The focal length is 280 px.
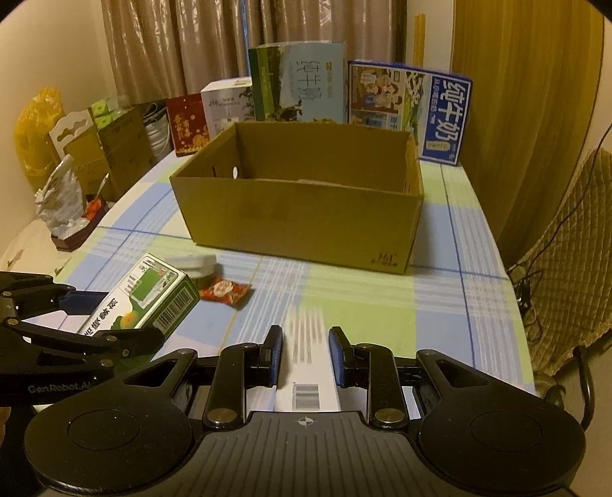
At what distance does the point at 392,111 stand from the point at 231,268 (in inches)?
18.91

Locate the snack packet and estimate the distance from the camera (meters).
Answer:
(224, 291), 0.353 meters

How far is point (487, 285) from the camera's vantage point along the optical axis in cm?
35.6

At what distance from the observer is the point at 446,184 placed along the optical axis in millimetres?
537

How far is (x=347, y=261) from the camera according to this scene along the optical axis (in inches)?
15.16

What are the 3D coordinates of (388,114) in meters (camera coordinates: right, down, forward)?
(0.185, -0.336, 0.561)

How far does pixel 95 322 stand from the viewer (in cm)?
16.6

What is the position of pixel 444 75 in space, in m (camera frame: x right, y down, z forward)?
(0.291, -0.397, 0.452)

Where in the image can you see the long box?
(306, 367)

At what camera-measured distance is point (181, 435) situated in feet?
0.156

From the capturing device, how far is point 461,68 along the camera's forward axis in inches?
19.42

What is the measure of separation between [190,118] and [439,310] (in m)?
0.690

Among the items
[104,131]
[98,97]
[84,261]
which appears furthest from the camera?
[98,97]

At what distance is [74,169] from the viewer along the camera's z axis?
3.106ft

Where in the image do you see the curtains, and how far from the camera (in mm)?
(184,46), 1142 mm

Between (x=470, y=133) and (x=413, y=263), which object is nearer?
(x=413, y=263)

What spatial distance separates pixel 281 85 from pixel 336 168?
23.0cm

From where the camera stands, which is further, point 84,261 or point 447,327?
point 84,261

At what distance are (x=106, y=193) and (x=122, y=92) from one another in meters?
0.966

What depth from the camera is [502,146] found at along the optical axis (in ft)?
1.971
